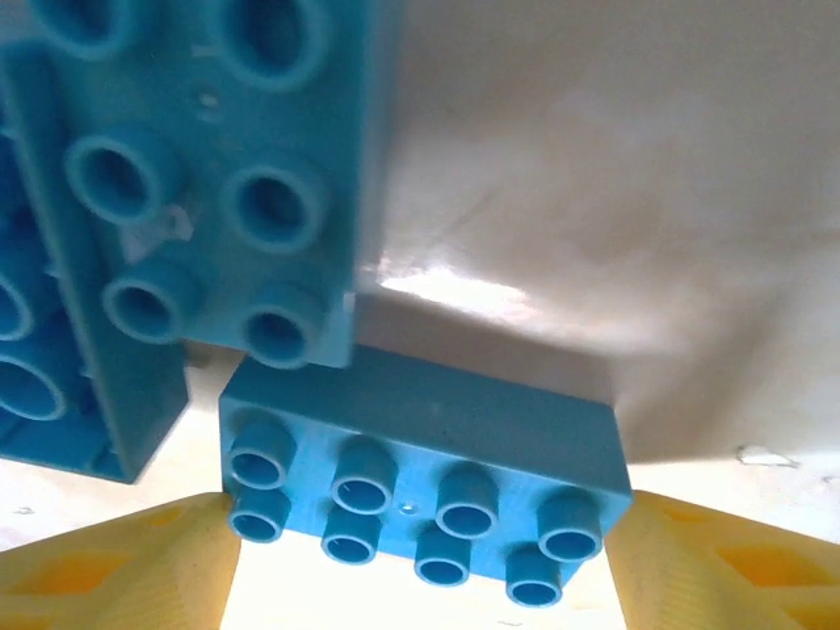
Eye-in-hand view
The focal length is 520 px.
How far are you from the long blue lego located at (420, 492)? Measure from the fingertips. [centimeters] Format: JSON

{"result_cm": 1.4}

